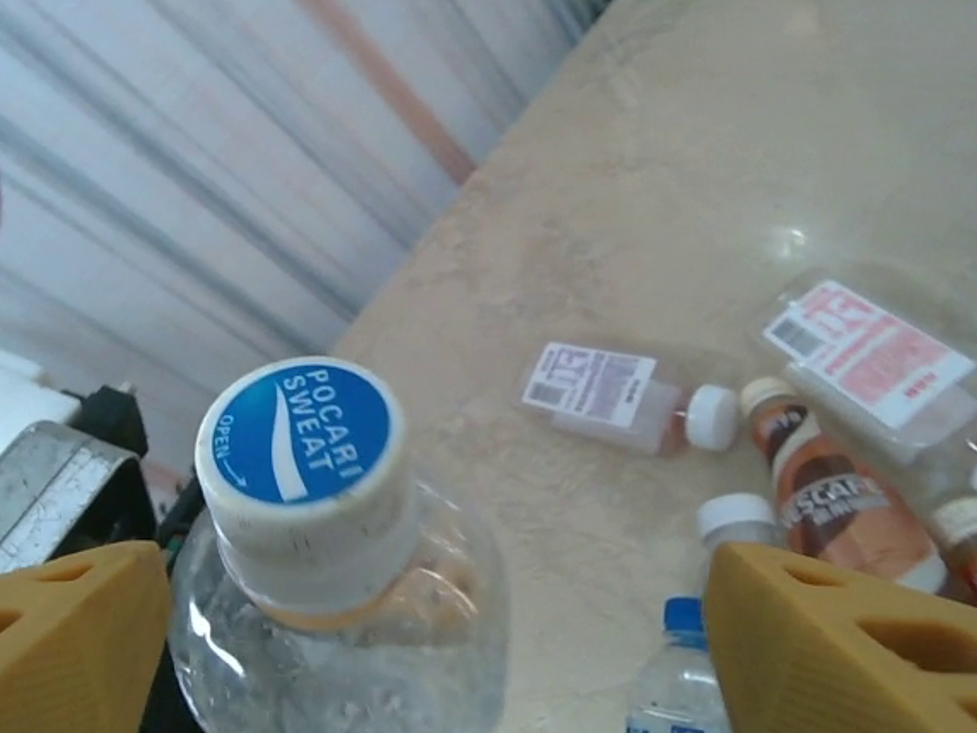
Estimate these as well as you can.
Seen from the wrist camera, the blue cap located at <299, 429> is offset from the fingertips by 1.9 centimeters left.
In the pointing direction, the distance still to close between the jaws and the blue cap located at <299, 429> is 1.0 centimeters.
From the hand camera's perspective, the blue cap located at <299, 429> is offset from the gripper centerline by 1.7 centimeters up.
